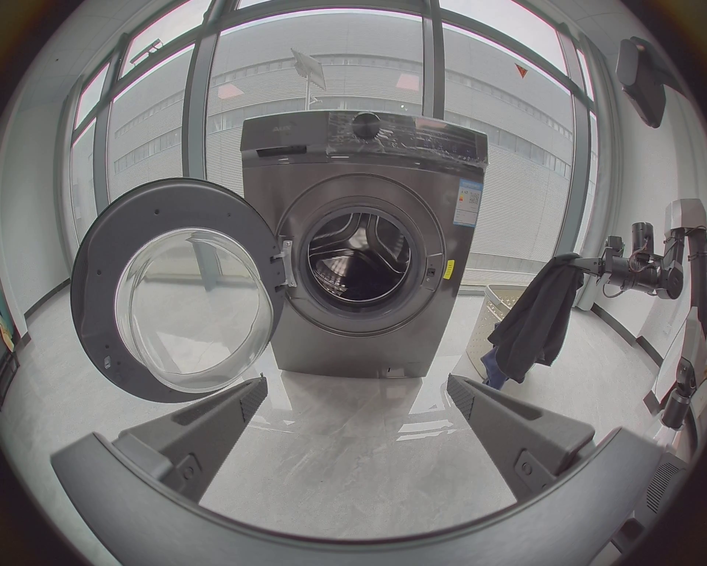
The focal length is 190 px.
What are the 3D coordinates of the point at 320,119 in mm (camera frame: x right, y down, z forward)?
(-70, -350, 328)

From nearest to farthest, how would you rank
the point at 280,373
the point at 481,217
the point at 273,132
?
1. the point at 273,132
2. the point at 280,373
3. the point at 481,217

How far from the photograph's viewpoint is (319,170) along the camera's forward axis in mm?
381

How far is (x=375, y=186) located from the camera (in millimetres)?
399

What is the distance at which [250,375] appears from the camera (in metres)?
0.670

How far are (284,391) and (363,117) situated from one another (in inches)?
33.42

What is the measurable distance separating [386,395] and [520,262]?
63.18 inches

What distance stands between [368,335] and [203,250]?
488 millimetres

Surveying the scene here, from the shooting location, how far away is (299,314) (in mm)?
560

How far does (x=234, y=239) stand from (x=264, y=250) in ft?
0.244

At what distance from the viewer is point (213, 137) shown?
35.08 inches

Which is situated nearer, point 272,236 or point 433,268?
point 272,236

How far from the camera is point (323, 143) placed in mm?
346

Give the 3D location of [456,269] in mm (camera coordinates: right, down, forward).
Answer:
(281, -35, 480)

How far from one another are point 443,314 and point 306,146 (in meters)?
0.575

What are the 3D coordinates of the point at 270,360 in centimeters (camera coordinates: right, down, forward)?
(-35.6, 33.4, 74.7)

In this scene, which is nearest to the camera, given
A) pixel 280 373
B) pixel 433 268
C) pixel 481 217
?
pixel 433 268

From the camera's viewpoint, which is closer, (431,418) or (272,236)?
(272,236)

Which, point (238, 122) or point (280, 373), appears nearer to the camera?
point (280, 373)

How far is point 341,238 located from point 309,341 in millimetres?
371

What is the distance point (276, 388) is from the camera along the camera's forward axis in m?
0.632

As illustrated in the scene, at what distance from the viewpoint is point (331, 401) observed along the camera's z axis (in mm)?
611

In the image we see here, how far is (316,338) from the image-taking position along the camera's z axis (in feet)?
1.966
